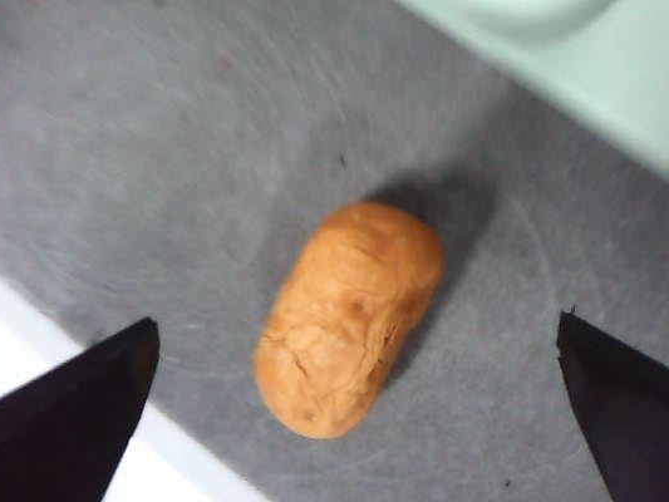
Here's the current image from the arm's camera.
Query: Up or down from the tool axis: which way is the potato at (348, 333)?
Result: Down.
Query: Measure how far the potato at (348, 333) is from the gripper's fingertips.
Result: 0.07 m.
